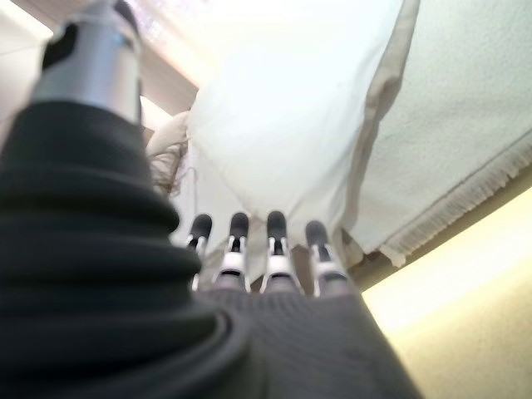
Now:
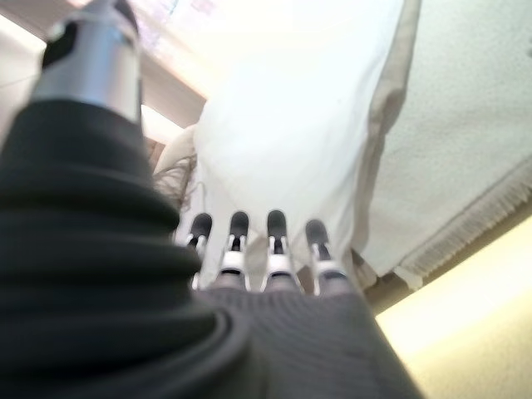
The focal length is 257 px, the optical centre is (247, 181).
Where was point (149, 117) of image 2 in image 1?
hidden
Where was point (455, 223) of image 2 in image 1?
[438, 206]
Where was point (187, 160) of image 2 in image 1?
[177, 146]
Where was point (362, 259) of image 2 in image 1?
[351, 238]
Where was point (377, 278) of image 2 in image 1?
[364, 256]
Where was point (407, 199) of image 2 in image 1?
[396, 182]
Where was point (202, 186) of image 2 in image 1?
[193, 171]
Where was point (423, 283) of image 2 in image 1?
[406, 261]
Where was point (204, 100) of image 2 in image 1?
[197, 88]
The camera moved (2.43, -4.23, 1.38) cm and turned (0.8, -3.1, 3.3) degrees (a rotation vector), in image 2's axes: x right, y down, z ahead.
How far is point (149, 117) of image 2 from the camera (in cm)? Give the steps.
In image 1: hidden, so can't triangulate
Depth ≈ 302.1 cm
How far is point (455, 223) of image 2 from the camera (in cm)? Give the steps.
In image 1: (438, 206)
Lens distortion: too large to triangulate
Depth ≈ 47.1 cm
